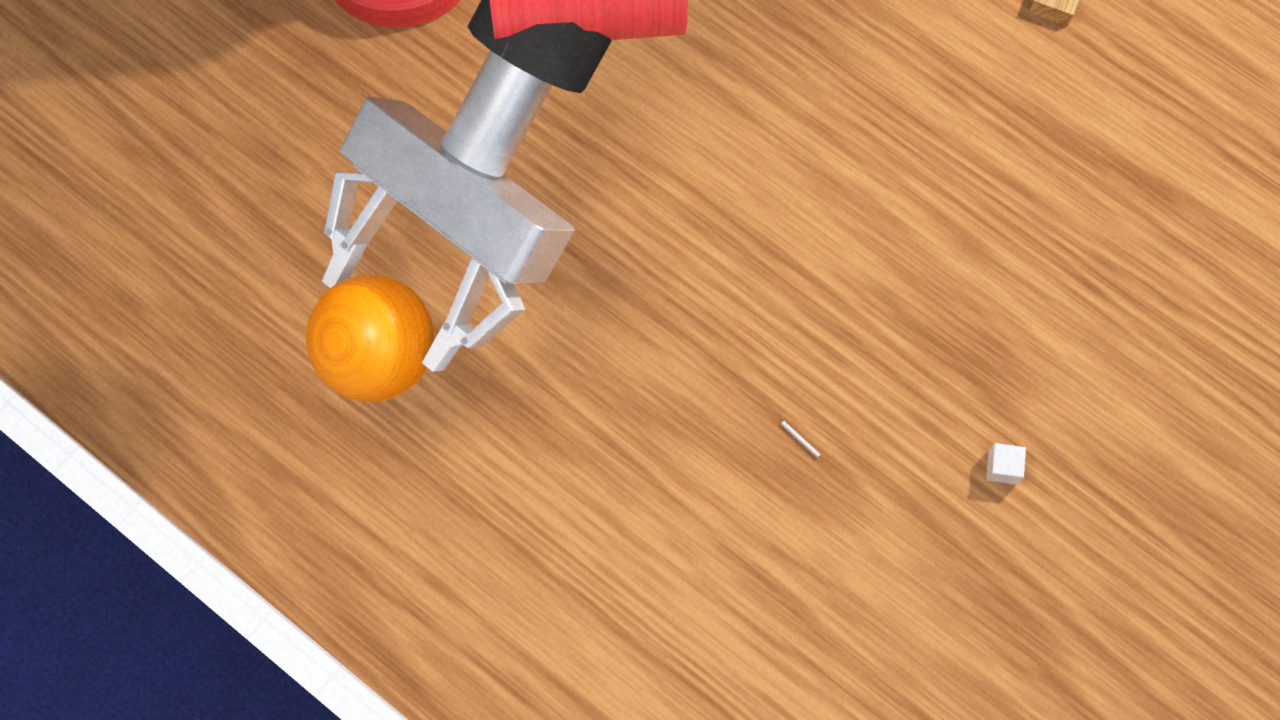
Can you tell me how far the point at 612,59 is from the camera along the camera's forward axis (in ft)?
4.33

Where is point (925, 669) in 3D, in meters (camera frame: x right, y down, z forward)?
(0.205, 0.222, 1.168)

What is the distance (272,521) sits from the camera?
119.8 centimetres

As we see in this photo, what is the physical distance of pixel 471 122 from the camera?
0.95 metres

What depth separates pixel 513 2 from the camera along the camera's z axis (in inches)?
35.32

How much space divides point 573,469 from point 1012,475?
0.32 m

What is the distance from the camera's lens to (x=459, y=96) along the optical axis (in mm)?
1307

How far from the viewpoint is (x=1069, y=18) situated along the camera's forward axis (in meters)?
1.32

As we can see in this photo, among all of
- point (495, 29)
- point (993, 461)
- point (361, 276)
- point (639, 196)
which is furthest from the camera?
point (639, 196)

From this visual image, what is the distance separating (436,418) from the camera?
1224 mm

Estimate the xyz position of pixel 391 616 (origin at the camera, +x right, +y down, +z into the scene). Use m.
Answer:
(-0.180, 0.186, 1.177)

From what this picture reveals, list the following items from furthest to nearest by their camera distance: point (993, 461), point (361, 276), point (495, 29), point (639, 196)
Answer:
point (639, 196) > point (993, 461) > point (361, 276) > point (495, 29)

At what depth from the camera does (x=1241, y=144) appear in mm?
1299

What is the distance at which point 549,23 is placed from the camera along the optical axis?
2.992 feet

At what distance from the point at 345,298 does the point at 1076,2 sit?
676 mm

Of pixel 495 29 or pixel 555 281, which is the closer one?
pixel 495 29

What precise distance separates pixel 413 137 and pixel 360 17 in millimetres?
390

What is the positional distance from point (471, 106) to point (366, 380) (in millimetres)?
177

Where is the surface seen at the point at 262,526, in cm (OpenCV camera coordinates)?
(-27.8, 12.3, 119.7)

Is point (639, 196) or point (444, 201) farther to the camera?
point (639, 196)

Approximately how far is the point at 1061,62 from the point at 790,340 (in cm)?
33.0

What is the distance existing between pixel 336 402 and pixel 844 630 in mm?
414

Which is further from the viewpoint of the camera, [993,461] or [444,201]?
[993,461]
